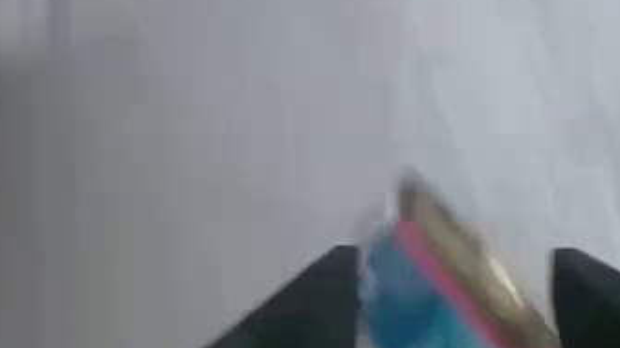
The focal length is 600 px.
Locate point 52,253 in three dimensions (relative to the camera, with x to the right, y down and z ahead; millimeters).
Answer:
(-148, 47, 371)

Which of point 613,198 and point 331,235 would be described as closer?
point 613,198

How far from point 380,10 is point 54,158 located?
22.4 cm

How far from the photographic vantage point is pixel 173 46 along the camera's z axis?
0.389m

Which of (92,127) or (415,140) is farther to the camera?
(92,127)

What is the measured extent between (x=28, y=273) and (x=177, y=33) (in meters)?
0.169

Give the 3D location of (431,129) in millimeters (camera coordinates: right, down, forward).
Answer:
(62, -23, 295)

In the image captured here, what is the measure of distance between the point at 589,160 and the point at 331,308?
0.711ft

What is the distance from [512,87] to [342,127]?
9.1 centimetres

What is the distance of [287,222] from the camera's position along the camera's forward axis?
0.312 metres

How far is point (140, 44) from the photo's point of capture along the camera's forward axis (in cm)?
40.2

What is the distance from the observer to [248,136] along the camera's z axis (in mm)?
341

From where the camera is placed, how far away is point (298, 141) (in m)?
0.327

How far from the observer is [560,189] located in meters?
0.258

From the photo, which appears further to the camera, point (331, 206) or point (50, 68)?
point (50, 68)

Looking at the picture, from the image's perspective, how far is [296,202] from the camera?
31.4 centimetres

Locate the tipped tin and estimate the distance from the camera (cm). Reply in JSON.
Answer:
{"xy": [442, 297], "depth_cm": 18.0}

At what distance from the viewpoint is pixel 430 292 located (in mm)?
182
